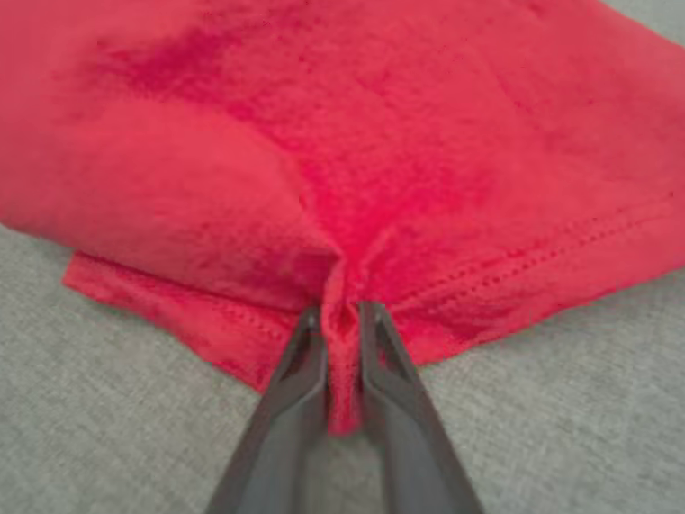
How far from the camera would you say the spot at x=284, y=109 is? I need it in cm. It's 11.6 cm away.
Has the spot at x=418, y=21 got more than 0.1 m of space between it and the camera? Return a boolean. True
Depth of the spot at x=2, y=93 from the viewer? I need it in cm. The camera is 9.9 cm from the spot at x=2, y=93.
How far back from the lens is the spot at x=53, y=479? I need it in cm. The camera is 8.7 cm from the spot at x=53, y=479.
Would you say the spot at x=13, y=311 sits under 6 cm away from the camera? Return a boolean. False
